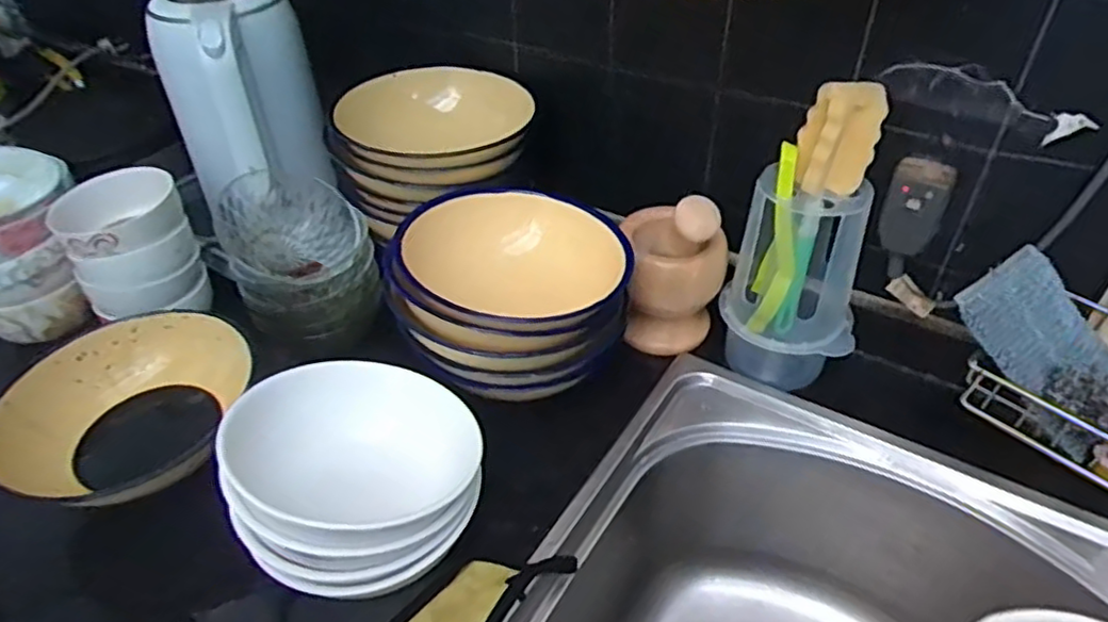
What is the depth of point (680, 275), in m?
0.612
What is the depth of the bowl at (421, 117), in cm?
68.0
